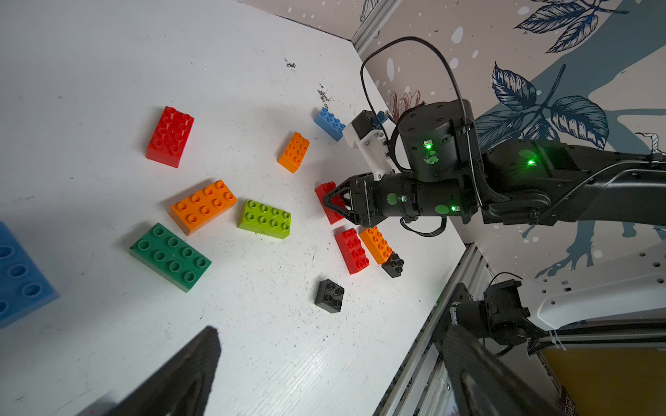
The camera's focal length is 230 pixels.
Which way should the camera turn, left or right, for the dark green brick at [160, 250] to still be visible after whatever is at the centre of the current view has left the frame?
left
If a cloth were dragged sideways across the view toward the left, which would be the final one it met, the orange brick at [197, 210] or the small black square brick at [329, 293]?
the orange brick
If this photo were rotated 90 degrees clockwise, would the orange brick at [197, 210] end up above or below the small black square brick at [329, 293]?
above
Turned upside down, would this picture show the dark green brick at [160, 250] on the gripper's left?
no
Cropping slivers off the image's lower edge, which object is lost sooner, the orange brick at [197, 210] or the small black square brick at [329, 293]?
the small black square brick
